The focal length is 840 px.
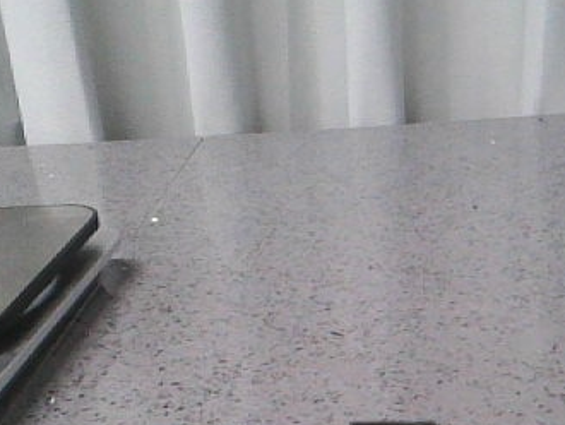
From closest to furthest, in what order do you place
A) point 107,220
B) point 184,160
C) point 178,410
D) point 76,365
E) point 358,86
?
point 178,410, point 76,365, point 107,220, point 184,160, point 358,86

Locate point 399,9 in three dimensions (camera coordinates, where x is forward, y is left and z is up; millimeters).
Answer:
(680, -93, 161)

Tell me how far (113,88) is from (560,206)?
1.324 feet

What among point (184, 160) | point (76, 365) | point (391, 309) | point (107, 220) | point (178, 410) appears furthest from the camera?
point (184, 160)

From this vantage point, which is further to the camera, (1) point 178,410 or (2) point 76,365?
(2) point 76,365

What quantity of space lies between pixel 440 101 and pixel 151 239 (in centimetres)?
32.1

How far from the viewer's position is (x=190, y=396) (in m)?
0.324

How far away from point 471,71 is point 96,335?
0.436m

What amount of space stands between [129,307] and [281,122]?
1.157 feet

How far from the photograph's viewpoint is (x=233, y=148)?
0.670m

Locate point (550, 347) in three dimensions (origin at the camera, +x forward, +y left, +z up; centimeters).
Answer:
(33.6, -10.8, -5.4)

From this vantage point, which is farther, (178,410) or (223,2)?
(223,2)

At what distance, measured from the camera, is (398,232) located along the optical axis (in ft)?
1.538

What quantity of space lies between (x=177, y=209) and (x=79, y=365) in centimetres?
19.7

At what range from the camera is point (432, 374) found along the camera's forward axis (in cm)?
32.4

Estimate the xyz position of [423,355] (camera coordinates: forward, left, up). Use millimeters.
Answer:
(338, -57, -58)

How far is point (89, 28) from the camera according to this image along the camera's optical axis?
0.709 metres

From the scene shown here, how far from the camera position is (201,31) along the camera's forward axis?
69.0cm

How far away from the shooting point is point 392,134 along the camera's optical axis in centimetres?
66.9

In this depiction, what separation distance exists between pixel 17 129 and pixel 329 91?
0.288 metres

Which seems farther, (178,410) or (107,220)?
(107,220)

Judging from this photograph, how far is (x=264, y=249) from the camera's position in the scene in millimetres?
464

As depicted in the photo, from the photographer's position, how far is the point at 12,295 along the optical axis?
34.2cm
